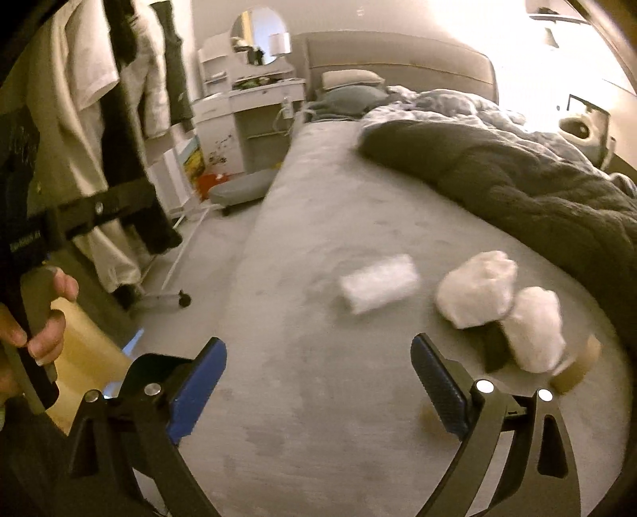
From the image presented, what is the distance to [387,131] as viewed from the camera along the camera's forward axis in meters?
0.367

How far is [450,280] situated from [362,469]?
0.497ft

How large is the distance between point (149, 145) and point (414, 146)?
3.552ft

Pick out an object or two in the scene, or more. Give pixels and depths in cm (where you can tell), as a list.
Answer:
- cardboard tube [577, 364]
- dark grey blanket [518, 191]: 23.5 cm
- tan bag [84, 358]
- wheeled rack [184, 300]: 78.8 cm
- grey bed [319, 247]: 26.7 cm
- flat white tissue pack [378, 287]: 18.1 cm

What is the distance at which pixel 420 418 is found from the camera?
0.401ft

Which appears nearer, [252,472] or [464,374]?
[464,374]

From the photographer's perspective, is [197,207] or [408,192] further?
[197,207]

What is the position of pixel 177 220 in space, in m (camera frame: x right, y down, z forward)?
(-0.814, -0.271, 1.230)

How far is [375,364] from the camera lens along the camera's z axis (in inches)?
6.20

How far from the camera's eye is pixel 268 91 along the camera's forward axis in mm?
1199

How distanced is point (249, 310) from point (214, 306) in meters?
0.656

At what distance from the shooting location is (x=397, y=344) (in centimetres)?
16.7

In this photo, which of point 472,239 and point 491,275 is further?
point 472,239

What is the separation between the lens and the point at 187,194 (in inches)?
49.33

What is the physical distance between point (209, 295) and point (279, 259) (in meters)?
0.682

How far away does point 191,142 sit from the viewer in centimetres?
129.5

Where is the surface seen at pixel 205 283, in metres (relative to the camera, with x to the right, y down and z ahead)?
(-0.439, 0.062, 0.880)

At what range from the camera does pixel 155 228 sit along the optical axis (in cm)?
53.9
